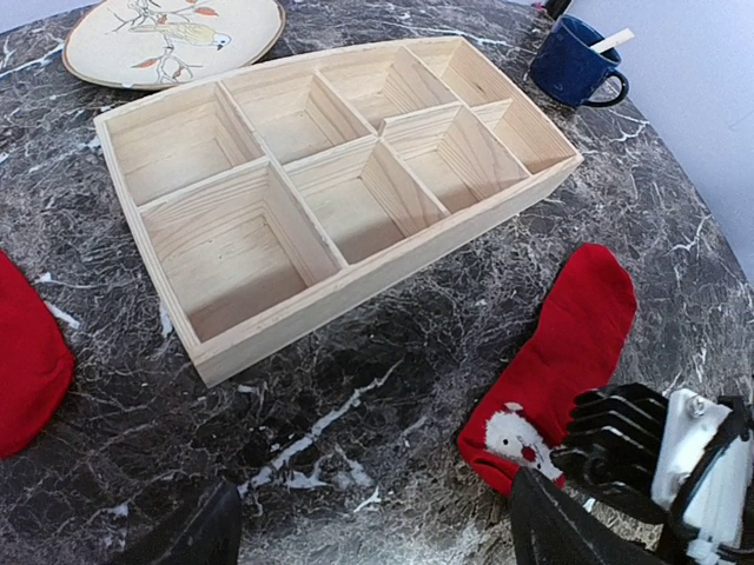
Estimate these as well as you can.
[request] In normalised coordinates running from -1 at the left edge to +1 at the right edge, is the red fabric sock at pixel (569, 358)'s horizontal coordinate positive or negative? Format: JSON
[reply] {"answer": "positive"}
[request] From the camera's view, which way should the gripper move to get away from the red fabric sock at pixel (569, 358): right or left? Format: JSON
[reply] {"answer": "left"}
